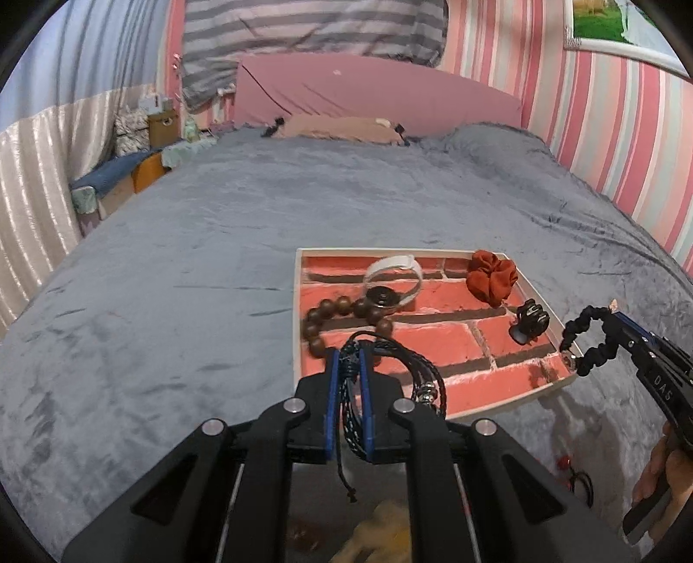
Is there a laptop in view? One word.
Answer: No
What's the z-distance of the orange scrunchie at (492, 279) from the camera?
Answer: 325 millimeters
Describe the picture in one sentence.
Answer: A gripper is over a brick-patterned tray of bracelets, a watch, a scrunchie and a hair clip on a grey-covered bed, while a hand-held tool at the right grips a black beaded bracelet.
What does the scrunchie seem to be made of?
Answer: Soft fabric
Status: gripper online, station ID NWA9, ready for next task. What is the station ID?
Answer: NWA9
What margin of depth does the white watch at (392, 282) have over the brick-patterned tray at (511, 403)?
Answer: 162 millimeters
